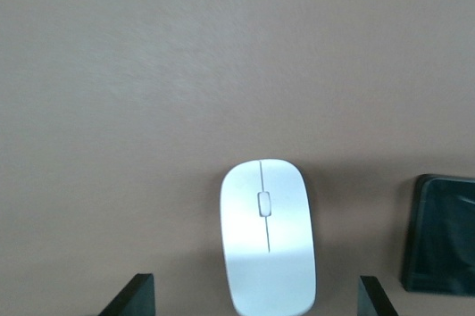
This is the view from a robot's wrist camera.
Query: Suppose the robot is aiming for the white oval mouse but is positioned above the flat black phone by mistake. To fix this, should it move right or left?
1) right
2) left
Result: 2) left
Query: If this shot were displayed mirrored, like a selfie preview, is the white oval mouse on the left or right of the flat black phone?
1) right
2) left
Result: 1) right
